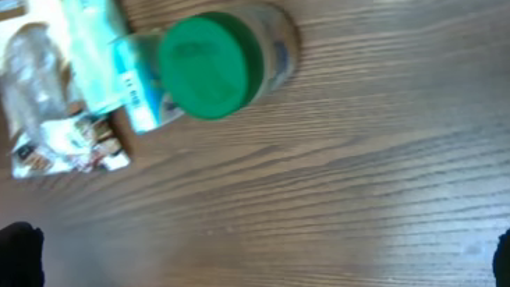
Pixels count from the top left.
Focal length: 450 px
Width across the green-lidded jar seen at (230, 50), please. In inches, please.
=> About 2.4 in across.
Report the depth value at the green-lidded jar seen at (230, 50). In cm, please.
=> About 26.6 cm.
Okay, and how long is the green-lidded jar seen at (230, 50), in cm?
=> 9.9 cm.
